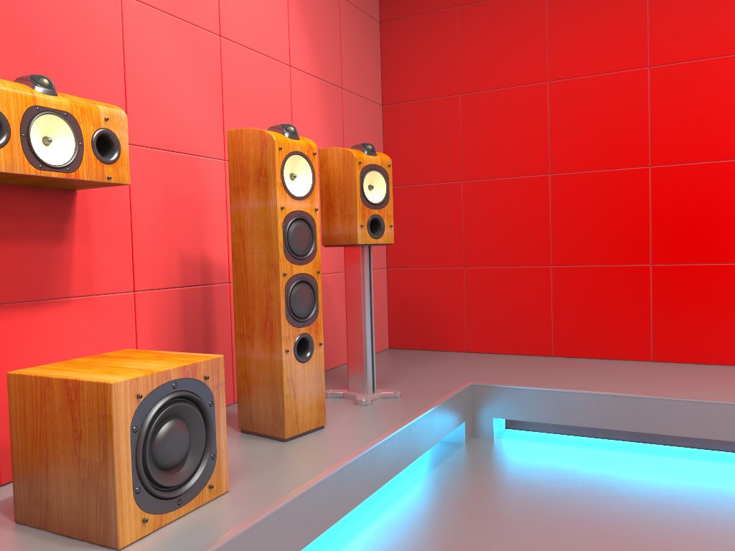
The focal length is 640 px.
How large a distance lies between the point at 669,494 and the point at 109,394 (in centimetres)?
186

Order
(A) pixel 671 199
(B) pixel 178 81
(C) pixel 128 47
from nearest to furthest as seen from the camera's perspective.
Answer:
(C) pixel 128 47 → (B) pixel 178 81 → (A) pixel 671 199

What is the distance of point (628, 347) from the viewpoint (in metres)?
3.33

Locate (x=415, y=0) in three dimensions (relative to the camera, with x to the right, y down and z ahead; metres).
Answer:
(0.29, -1.63, 3.77)

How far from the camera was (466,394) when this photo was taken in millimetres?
2827

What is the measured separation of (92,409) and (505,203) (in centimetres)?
270

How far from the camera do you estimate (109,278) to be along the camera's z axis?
208cm

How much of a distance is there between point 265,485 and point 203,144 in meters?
1.37

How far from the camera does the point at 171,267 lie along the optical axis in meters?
2.32

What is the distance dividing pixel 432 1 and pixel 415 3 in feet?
0.36

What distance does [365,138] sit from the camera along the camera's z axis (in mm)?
3702

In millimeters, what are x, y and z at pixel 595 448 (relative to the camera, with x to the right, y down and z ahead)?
(968, 734, 2705)

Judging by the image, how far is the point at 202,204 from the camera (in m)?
2.47

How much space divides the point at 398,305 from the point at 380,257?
0.32m

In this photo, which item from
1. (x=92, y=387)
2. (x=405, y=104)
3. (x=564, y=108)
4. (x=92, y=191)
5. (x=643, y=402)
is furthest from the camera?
(x=405, y=104)

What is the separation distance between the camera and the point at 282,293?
206cm

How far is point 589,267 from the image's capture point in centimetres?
339

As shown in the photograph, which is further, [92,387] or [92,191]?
[92,191]

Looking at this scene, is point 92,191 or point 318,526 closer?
point 318,526

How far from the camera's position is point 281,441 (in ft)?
6.85

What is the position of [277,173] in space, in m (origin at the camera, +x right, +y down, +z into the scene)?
(-0.29, -0.33, 2.04)

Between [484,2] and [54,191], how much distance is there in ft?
8.69

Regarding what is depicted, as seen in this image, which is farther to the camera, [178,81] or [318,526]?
[178,81]
